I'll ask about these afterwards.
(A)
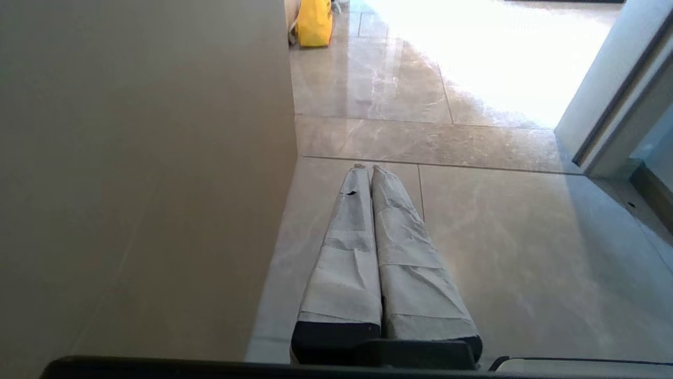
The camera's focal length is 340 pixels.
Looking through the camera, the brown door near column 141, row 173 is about 328 millimeters away.
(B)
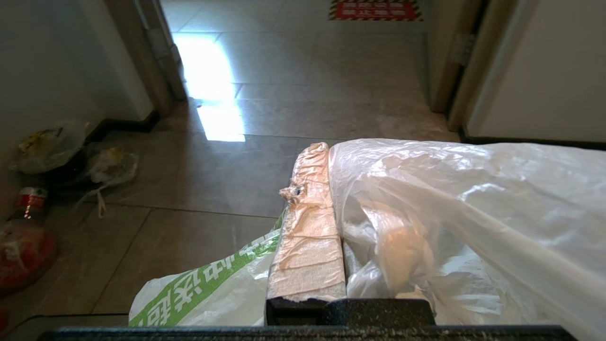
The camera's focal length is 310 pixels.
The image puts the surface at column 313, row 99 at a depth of 1327 millimeters.
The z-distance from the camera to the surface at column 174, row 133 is 1201 millimeters.
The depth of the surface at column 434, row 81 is 1247 millimeters.
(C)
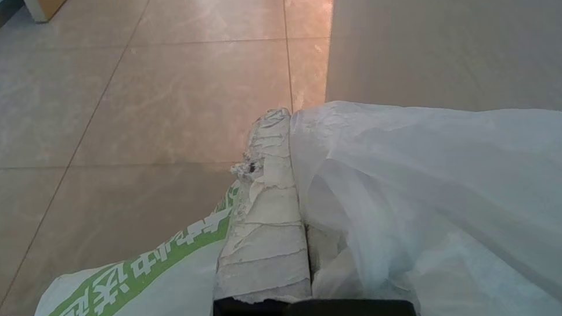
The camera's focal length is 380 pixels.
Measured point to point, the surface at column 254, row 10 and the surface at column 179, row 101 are 646 millimeters apart.
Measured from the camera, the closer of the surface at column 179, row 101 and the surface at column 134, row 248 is the surface at column 134, row 248.
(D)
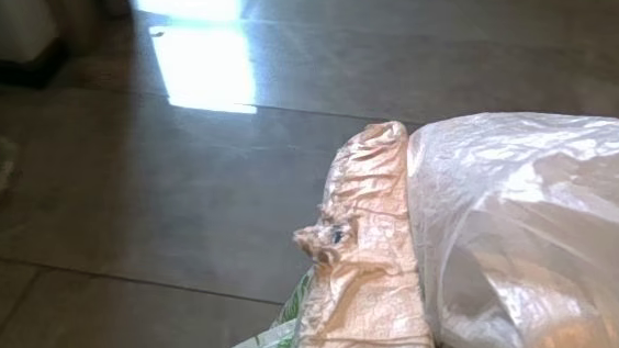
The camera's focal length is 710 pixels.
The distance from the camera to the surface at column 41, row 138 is 1157 millimeters.
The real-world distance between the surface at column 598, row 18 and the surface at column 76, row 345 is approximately 1052 millimeters.
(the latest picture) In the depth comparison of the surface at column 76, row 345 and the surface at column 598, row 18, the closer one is the surface at column 76, row 345.
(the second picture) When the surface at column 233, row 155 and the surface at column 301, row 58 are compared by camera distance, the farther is the surface at column 301, row 58.
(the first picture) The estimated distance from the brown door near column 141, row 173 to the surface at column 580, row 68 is 2015 millimeters.
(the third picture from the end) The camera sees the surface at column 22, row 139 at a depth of 902 millimeters.
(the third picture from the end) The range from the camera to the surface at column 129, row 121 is 1197 millimeters.
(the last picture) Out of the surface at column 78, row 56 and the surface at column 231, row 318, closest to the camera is the surface at column 231, row 318.
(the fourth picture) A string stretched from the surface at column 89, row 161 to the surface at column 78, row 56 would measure 295 millimeters.
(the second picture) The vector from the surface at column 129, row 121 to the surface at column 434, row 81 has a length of 1233 millimeters.
